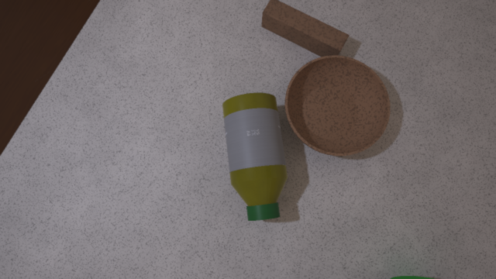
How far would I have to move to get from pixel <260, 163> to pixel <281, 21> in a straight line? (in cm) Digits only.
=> 15.7
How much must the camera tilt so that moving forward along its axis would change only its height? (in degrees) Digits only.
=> 11
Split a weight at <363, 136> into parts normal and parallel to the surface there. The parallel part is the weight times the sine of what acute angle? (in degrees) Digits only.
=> 49
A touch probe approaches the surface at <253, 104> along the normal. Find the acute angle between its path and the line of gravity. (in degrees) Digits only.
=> 6
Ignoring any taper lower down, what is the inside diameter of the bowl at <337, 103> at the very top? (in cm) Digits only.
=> 9.9
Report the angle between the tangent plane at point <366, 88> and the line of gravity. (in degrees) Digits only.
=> 40
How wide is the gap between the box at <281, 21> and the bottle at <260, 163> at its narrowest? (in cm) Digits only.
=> 7.8
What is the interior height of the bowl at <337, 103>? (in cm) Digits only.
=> 2.7
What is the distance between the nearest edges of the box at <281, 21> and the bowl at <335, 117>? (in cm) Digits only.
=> 0.6
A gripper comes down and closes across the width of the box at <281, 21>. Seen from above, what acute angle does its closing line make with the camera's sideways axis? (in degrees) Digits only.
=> 59
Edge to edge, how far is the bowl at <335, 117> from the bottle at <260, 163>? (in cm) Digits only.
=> 0.7
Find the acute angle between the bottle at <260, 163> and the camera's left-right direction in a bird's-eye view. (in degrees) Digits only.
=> 83
